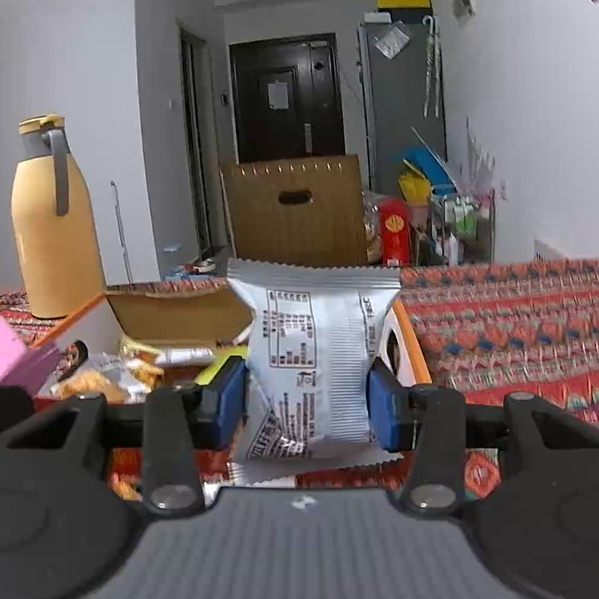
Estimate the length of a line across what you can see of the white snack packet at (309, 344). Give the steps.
Physical size ≈ 6.3 cm
Endpoints: (302, 471), (314, 269)
Size in pixels = √((314 - 302)² + (471 - 269)²) = 202 px
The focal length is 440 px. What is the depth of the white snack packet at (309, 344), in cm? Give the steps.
Depth = focal length · physical size / size in pixels = 440 · 6.3 / 202 = 13.7 cm
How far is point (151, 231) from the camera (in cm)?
275.2
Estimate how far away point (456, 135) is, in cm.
253.2
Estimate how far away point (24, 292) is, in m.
0.731
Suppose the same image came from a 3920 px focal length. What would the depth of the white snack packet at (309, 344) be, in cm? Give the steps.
Depth = focal length · physical size / size in pixels = 3920 · 6.3 / 202 = 122.3 cm
